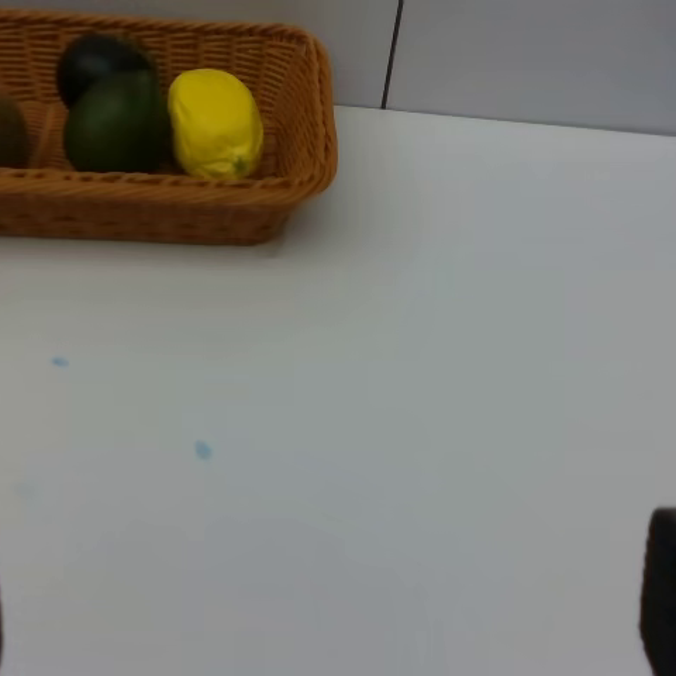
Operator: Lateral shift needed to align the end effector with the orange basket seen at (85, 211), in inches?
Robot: 5.1 to the left
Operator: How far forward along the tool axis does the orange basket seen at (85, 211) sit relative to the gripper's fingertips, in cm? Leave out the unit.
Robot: 41.6
